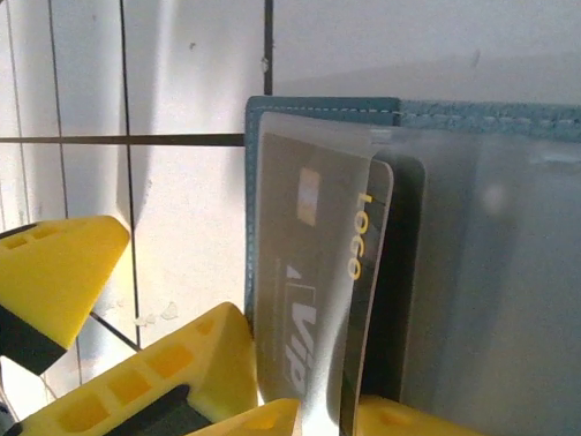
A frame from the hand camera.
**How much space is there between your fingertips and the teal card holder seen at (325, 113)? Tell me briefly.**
Something like 2.7 inches.

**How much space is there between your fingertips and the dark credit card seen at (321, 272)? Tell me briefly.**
Something like 1.2 inches.

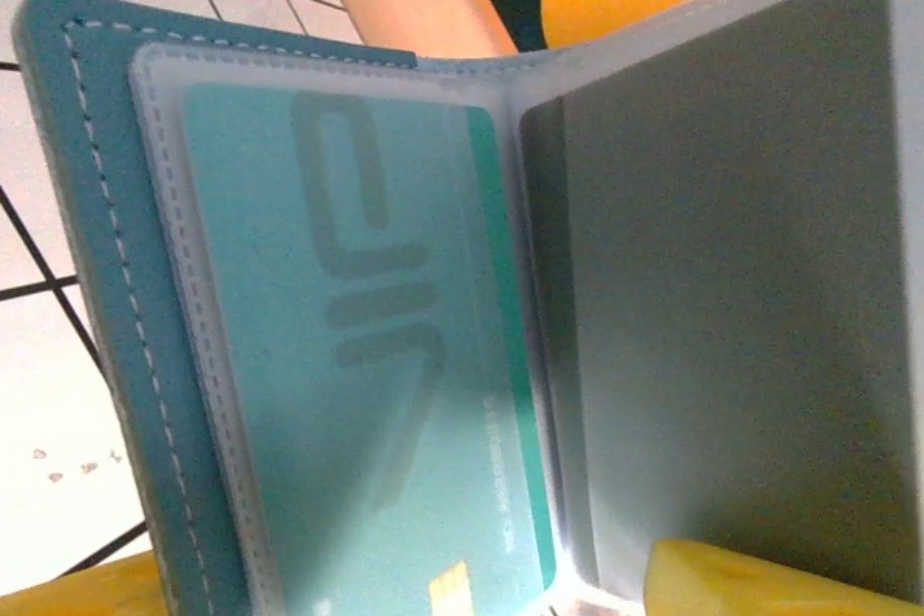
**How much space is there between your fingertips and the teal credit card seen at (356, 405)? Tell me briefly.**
Something like 1.4 inches.

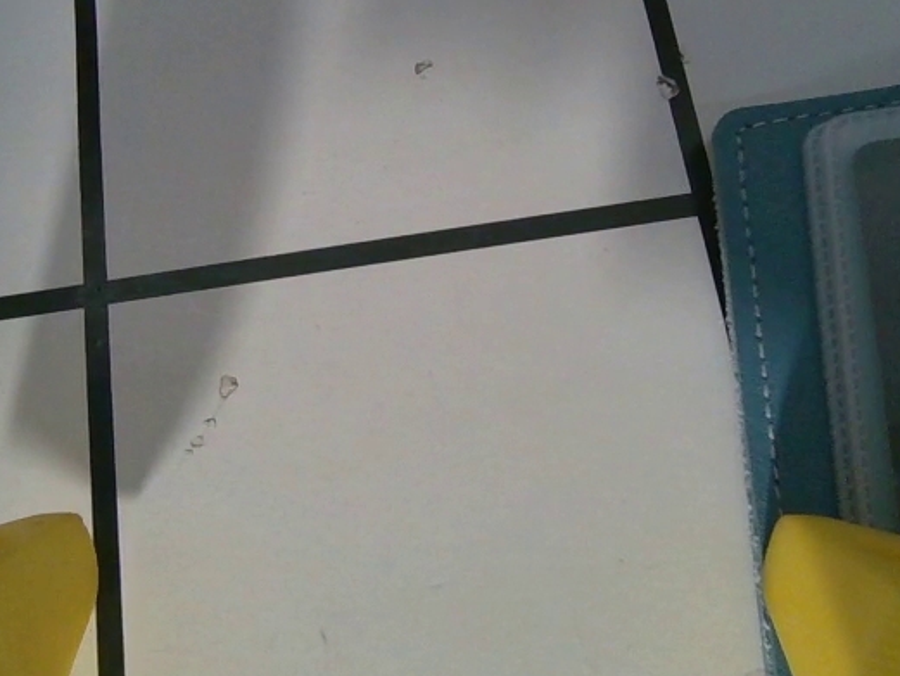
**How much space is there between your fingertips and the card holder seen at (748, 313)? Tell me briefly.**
Something like 2.2 inches.

